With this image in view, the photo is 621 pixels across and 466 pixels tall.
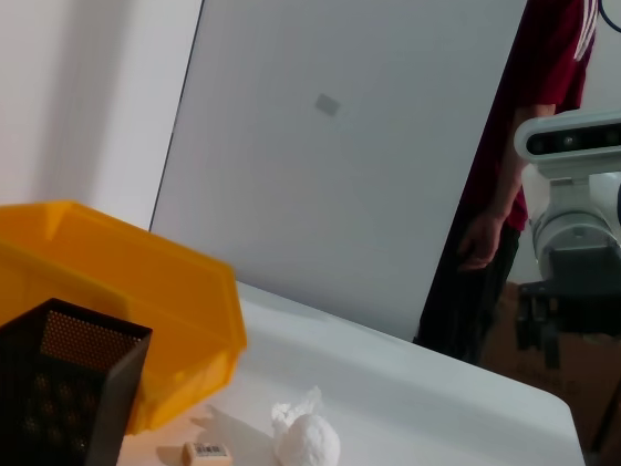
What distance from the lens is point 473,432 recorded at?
0.677 m

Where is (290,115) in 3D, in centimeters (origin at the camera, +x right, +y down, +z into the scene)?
(-2.7, -15.7, 89.8)

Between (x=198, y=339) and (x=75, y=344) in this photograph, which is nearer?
(x=75, y=344)

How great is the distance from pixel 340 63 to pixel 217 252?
1.025 feet

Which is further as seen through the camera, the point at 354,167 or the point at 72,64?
the point at 354,167

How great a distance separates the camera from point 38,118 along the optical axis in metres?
0.652

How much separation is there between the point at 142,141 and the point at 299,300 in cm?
30.2

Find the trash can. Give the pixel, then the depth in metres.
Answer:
(97, 289), 0.459 metres

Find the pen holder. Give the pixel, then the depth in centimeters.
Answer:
(58, 403), 38.2 centimeters

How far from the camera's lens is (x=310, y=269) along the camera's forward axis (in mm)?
930

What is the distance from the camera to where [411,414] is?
26.57 inches

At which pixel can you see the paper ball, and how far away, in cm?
(308, 444), 50.2 cm

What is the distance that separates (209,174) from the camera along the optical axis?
0.937 metres

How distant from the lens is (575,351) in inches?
94.62

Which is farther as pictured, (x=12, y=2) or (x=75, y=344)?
(x=12, y=2)

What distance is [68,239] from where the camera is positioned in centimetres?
62.5

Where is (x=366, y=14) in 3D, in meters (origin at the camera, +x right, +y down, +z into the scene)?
(0.072, -0.277, 0.855)

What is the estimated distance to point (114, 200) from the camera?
84.7 centimetres

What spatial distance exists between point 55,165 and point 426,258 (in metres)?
0.472

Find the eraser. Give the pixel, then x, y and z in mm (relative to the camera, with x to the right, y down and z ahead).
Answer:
(207,456), at (-74, 161, 492)

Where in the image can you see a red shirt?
[532, 101]

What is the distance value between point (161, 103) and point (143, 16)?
133 mm
